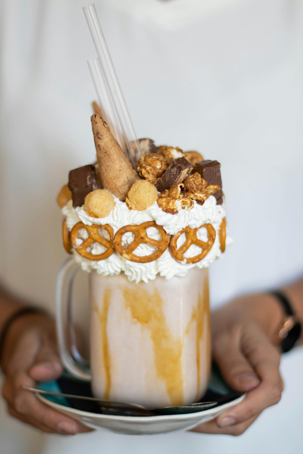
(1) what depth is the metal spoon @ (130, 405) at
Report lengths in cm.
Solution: 32.3 centimetres or so.
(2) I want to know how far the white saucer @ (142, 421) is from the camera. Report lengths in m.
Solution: It's 0.296 metres away.
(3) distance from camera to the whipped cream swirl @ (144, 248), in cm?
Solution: Looks like 30.5 centimetres.
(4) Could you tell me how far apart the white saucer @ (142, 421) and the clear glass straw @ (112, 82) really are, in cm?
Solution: They're about 23.2 centimetres apart.
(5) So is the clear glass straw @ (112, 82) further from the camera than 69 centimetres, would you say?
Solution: No.
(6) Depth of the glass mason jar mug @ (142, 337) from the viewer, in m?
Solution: Roughly 0.326 metres from the viewpoint.
